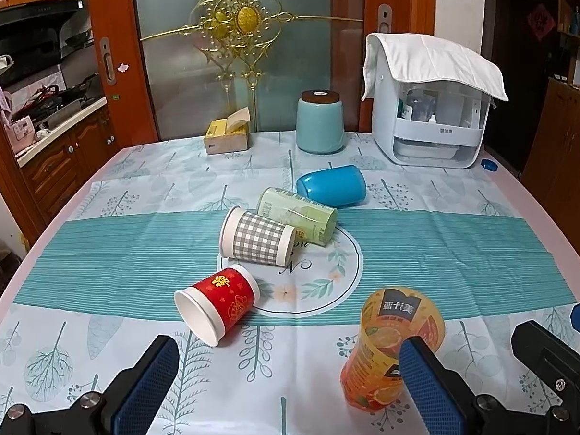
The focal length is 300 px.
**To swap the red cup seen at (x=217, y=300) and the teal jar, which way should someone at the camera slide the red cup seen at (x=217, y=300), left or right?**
right

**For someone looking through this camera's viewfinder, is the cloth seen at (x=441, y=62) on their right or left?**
right

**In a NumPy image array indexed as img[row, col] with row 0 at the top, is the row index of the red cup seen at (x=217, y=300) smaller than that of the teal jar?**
no

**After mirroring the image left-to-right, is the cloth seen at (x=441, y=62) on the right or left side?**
left

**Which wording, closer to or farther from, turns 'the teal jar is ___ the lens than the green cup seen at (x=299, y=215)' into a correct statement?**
farther from

